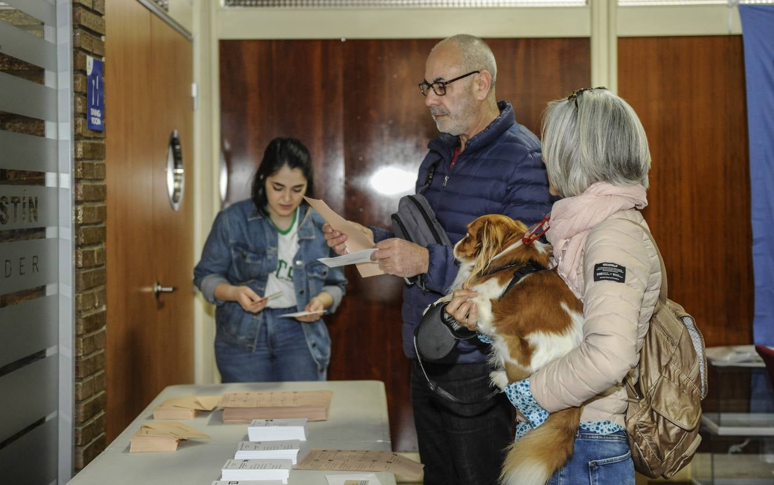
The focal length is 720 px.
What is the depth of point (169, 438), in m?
1.843
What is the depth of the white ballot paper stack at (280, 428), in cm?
192.2
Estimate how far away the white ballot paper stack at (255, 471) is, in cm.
163.8
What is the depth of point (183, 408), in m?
2.158
